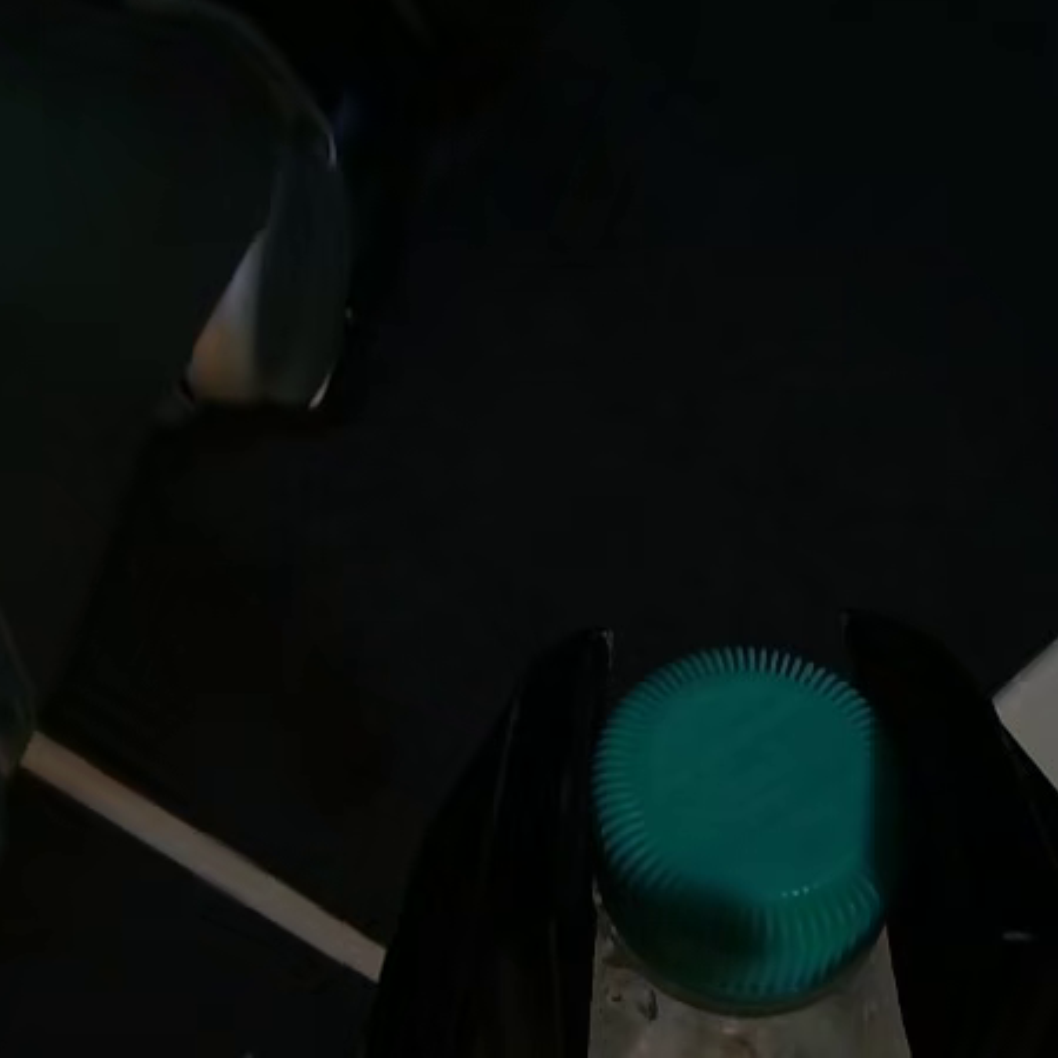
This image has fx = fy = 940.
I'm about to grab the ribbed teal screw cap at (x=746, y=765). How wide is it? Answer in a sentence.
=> To grasp the ribbed teal screw cap at (x=746, y=765), the gripper must open about 2.5 cm.
